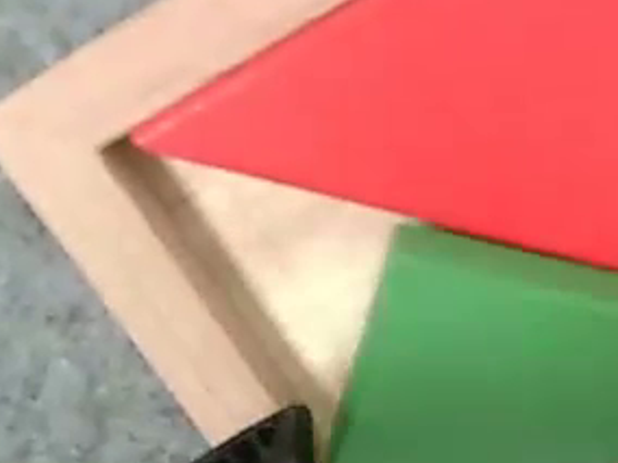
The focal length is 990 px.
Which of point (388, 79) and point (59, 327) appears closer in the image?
point (388, 79)

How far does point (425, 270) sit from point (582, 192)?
2.0 cm

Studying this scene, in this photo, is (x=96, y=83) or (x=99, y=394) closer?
(x=96, y=83)

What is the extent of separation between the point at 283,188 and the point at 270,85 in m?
0.016

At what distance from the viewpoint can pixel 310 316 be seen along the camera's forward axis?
5.03 inches

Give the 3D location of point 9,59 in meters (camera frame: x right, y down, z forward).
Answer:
(-0.035, -0.020, 0.121)

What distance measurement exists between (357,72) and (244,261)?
1.18 inches

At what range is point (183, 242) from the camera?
12.5 centimetres

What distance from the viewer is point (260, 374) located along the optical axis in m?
0.129

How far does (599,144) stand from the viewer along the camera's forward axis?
0.112 metres

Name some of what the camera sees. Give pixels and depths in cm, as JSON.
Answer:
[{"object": "red triangle", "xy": [558, 94], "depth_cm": 11.0}, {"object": "green square", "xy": [514, 374], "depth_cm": 12.0}, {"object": "wooden tray", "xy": [231, 48], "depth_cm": 11.2}]

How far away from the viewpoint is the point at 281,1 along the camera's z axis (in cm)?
11.0

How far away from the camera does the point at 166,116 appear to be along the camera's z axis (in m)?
0.114

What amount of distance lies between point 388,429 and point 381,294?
1.9cm

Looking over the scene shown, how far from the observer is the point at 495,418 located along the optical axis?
0.122 meters

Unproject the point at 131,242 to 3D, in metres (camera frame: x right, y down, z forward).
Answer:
(-0.021, 0.001, 0.120)

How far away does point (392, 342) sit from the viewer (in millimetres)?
119
